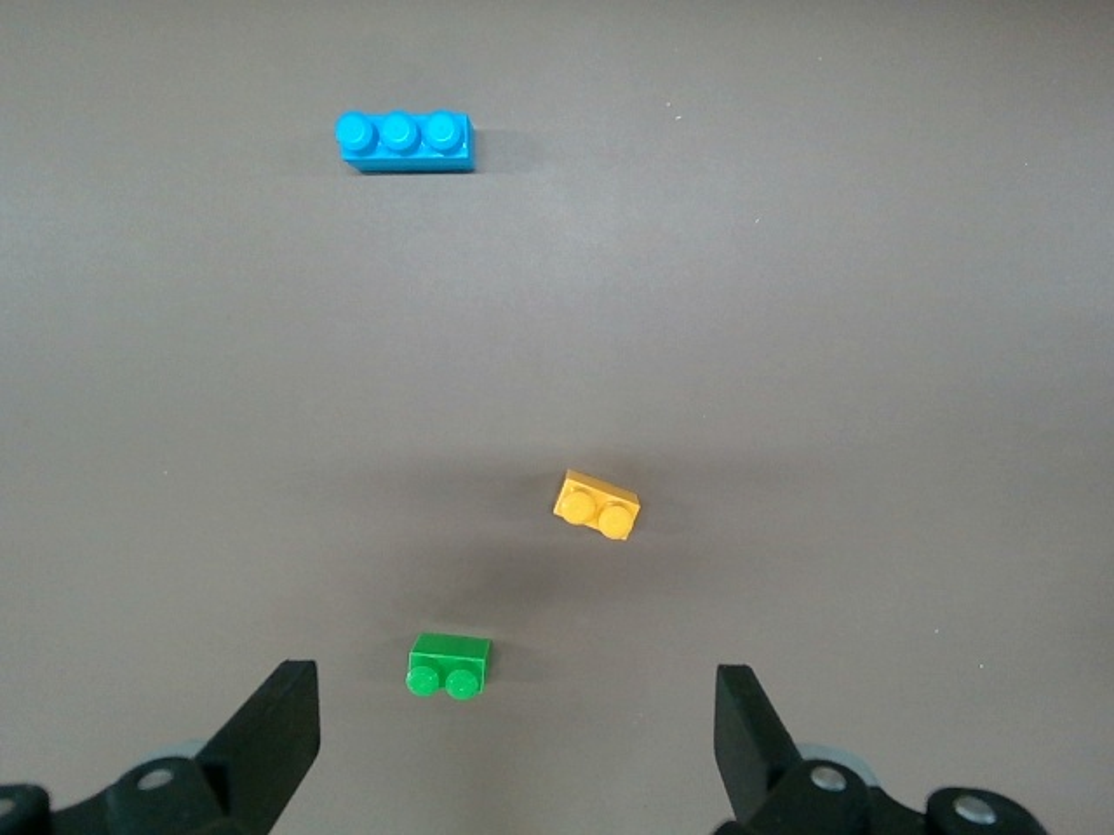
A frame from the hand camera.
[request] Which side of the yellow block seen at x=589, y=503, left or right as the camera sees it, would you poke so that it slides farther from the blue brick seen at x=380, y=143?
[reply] left
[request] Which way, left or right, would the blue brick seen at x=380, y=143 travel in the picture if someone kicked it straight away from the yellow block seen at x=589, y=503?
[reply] left
